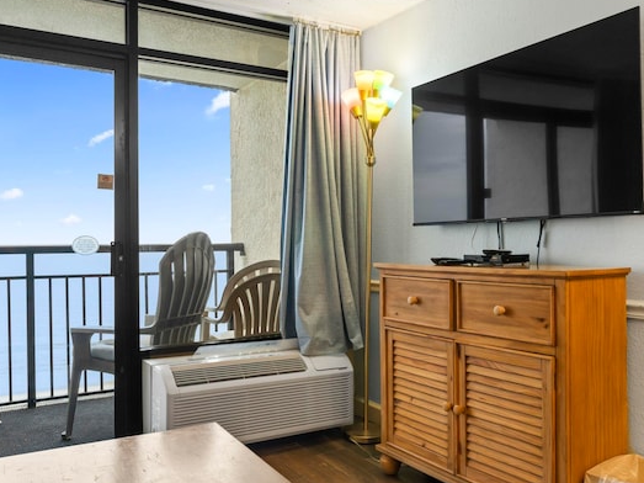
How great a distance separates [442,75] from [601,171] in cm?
119

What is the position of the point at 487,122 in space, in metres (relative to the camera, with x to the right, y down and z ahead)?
(0.71, -0.51, 2.53)

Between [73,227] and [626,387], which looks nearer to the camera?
[626,387]

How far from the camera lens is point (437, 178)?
9.36 ft

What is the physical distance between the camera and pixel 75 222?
2.93 metres

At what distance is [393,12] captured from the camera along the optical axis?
3.31 meters

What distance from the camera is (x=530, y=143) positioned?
7.64 ft

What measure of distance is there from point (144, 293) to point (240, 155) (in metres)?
0.92

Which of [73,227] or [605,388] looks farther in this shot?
[73,227]

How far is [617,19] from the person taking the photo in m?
2.01

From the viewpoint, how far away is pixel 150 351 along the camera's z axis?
123 inches

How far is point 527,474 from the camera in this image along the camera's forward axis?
2.00 m

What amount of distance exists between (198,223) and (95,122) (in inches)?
28.2

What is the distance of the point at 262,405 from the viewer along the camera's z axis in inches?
119

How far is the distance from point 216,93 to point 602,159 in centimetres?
207

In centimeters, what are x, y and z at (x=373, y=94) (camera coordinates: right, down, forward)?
(27, -76, 307)

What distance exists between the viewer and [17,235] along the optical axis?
2.81 meters

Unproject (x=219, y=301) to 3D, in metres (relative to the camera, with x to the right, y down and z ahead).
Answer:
(-0.57, 0.33, 3.33)

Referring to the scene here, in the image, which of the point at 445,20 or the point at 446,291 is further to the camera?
the point at 445,20

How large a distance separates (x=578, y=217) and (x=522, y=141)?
402 mm

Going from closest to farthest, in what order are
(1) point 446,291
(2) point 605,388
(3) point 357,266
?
(2) point 605,388 → (1) point 446,291 → (3) point 357,266

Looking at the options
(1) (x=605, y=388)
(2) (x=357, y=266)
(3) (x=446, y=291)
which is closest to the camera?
(1) (x=605, y=388)

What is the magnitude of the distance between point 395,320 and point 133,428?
147 cm
